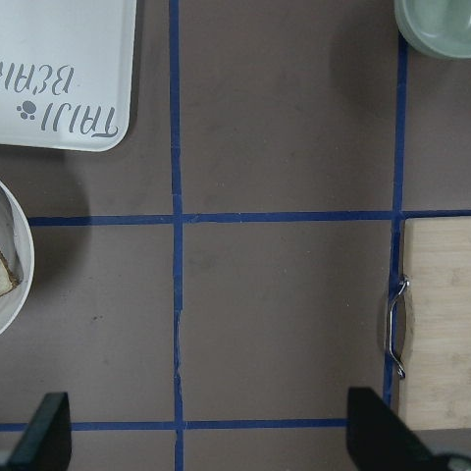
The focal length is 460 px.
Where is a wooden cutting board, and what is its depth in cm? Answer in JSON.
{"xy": [441, 388], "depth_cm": 50.0}
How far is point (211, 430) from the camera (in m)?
0.526
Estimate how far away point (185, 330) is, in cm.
51.0
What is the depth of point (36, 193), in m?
0.491
